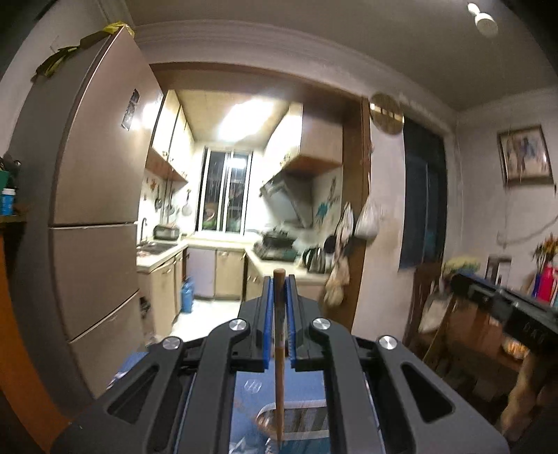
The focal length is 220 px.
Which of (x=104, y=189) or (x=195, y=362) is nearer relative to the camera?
(x=195, y=362)

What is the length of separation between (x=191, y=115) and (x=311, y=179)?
64.20 inches

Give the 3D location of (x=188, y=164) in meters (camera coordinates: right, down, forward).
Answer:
(-1.330, -0.967, 2.793)

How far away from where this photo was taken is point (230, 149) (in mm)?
3257

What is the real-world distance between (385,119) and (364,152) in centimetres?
40.2

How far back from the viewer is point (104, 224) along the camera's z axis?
0.593 meters

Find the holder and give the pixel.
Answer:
(296, 419)

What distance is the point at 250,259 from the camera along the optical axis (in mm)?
2198

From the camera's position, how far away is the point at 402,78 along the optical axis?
1.333 meters

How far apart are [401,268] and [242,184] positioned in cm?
270.7

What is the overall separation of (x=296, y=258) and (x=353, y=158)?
1051 millimetres

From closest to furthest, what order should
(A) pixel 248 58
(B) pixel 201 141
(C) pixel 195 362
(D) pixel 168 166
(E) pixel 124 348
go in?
(C) pixel 195 362 → (E) pixel 124 348 → (A) pixel 248 58 → (D) pixel 168 166 → (B) pixel 201 141

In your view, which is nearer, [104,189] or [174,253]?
[104,189]

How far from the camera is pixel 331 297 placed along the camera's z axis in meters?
1.389

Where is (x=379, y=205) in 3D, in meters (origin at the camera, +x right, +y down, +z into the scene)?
(0.677, -0.175, 1.337)

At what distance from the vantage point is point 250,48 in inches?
42.05

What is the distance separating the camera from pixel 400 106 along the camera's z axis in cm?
145.0

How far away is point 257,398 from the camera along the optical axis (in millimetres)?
418
